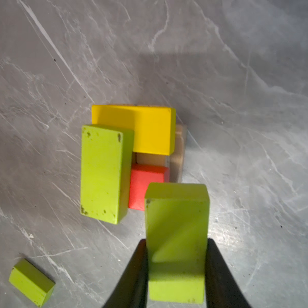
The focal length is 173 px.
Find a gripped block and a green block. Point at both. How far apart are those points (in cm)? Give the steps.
Gripped block: pixel (176, 213), depth ~ 7.8 cm
Green block: pixel (176, 240), depth ~ 8.1 cm
Difference across the image ~ 1.3 cm
Depth difference = 8.1 - 7.8 = 0.3 cm
Straight-line distance = sqrt(difference across the image**2 + depth difference**2) = sqrt(1.3**2 + 0.3**2) = 1.3 cm
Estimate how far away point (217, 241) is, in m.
0.184
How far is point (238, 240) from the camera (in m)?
0.179
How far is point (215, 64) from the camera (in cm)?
15.8
